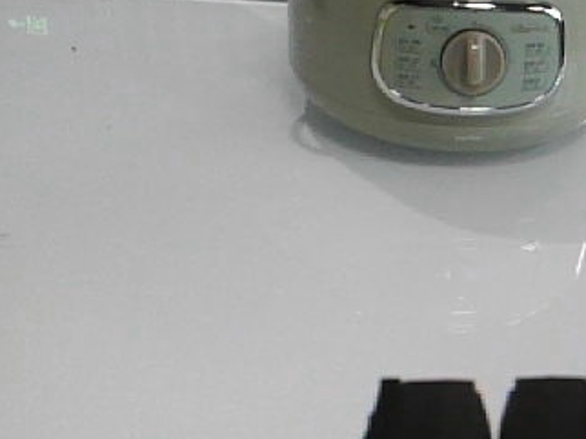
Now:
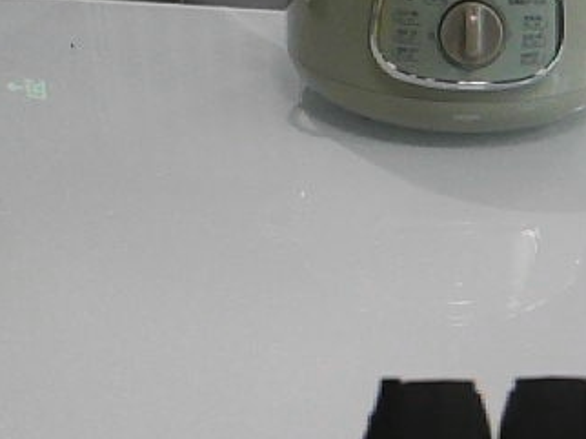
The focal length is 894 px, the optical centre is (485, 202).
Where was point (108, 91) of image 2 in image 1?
[111, 104]
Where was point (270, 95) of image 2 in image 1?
[273, 106]
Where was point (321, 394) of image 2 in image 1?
out of view
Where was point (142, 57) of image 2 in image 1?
[145, 61]
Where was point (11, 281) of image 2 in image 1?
[23, 329]
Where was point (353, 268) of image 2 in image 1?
[356, 310]
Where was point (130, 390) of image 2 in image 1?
out of view
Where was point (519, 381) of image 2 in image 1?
on the gripper
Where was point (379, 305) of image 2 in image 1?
[381, 353]
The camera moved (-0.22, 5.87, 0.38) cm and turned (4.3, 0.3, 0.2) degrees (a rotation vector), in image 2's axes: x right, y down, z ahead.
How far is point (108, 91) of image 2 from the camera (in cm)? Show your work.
In image 1: (111, 104)
Lens distortion: small
Corrected for the turn = (111, 104) rotated by (-4.3, -0.3, -0.2) degrees = (107, 173)
Parallax in y = 173 − 91 = 82 px
Pixels from centre = 173 − 202 = -29 px
Depth = (focal length × move down − pixels from centre × move ahead) ÷ parallax = (894 × 5.87 − (-29) × 0.38) ÷ 82 = (5247.78 − (-11.02)) ÷ 82 = 5258.8 ÷ 82 = 64.1 cm
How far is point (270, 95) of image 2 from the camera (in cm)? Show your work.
In image 1: (273, 106)
Lens distortion: small
Corrected for the turn = (273, 106) rotated by (-4.3, -0.3, -0.2) degrees = (269, 174)
Parallax in y = 174 − 95 = 79 px
Pixels from centre = 174 − 202 = -28 px
Depth = (focal length × move down − pixels from centre × move ahead) ÷ parallax = (894 × 5.87 − (-28) × 0.38) ÷ 79 = (5247.78 − (-10.64)) ÷ 79 = 5258.42 ÷ 79 = 66.6 cm
